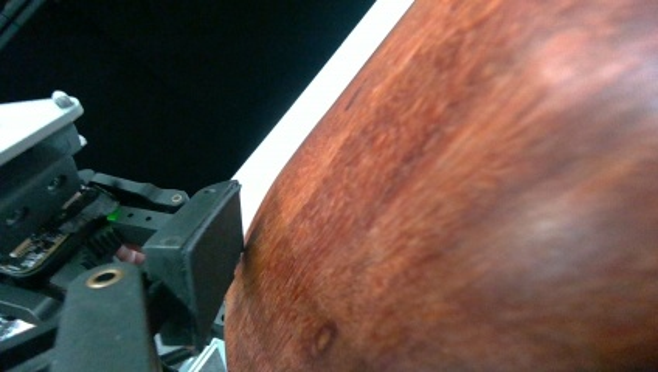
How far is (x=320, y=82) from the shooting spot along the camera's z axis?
19.17 inches

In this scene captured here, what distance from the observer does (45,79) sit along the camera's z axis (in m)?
0.865

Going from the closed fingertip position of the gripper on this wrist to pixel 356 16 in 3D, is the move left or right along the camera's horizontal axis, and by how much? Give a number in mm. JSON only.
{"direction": "right", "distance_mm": 98}

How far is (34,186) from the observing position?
0.140 m

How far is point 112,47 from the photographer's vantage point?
3.099 ft

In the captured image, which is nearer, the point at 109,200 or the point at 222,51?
the point at 109,200

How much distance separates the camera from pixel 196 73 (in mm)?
1087

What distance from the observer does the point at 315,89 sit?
48.4 centimetres

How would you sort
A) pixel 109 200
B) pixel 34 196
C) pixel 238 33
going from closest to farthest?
pixel 34 196 → pixel 109 200 → pixel 238 33

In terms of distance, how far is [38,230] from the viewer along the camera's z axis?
5.87 inches

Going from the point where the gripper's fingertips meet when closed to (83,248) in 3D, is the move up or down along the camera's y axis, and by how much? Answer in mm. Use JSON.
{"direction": "down", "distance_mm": 23}

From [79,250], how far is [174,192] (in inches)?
1.89

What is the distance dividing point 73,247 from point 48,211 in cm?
1.9

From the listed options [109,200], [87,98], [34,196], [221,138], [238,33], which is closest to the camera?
[34,196]

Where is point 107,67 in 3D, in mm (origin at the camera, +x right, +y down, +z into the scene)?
(-627, -337, 952)

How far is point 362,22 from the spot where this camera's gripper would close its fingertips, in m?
0.470

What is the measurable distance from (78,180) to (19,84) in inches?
37.97

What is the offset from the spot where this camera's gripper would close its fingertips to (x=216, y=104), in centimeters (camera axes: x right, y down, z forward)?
(-39.7, -28.8, 105.5)

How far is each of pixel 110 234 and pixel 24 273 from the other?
34mm

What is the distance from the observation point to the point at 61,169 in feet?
0.486

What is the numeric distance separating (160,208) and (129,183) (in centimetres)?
2.2

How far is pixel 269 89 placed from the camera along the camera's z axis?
4.032ft

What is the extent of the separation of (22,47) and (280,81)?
706 mm

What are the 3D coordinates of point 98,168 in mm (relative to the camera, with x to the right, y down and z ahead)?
(-718, -54, 1047)

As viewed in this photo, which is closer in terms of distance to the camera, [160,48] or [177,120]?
[160,48]

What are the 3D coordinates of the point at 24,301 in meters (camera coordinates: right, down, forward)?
(-0.120, 0.046, 0.132)

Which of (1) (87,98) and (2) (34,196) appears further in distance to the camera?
(1) (87,98)
